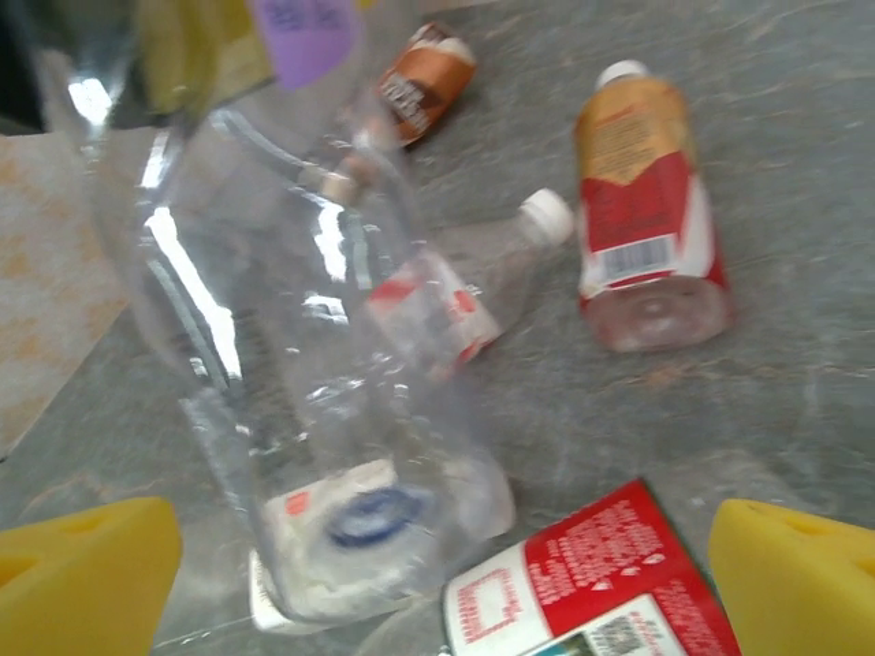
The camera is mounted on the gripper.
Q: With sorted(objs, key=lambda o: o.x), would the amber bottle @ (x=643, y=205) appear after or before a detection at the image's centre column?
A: After.
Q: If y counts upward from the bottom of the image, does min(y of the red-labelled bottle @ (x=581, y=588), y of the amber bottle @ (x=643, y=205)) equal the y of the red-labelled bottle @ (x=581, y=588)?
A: Yes.
